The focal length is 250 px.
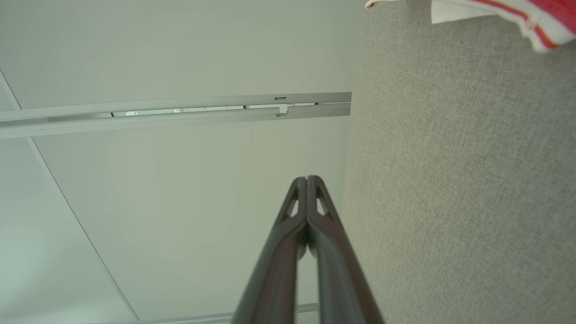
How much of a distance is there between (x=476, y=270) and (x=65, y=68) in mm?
970

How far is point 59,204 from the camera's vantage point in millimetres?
841

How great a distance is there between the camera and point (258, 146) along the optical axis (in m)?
0.812

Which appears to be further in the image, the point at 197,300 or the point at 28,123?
the point at 197,300

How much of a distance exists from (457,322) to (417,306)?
0.055 m

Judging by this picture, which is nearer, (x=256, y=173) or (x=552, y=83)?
(x=552, y=83)

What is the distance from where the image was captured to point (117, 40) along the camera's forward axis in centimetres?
66.4

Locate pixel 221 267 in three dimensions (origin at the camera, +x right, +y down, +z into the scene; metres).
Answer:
(-0.273, 0.436, 1.040)

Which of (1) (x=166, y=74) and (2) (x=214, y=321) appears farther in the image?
(2) (x=214, y=321)

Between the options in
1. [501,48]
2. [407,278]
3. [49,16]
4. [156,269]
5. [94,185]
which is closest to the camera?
[501,48]

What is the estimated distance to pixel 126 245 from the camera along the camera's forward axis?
3.156ft

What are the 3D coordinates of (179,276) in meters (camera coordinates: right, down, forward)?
(-0.450, 0.474, 1.046)

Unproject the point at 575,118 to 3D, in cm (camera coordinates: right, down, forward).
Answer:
(13.6, -2.1, 10.8)

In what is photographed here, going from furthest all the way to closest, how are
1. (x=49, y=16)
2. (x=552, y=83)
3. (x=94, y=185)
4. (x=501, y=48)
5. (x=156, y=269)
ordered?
(x=156, y=269)
(x=94, y=185)
(x=49, y=16)
(x=501, y=48)
(x=552, y=83)

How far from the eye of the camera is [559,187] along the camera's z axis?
11.6 cm

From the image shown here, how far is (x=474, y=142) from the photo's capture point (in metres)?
0.169

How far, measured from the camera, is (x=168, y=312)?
114.5cm

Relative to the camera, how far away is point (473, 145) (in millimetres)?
170

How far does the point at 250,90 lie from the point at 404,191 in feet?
1.909

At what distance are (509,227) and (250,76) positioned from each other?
0.688m

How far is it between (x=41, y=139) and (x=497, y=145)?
106.4 cm

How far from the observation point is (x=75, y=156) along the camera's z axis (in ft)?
2.576

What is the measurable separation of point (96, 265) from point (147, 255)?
0.196 metres
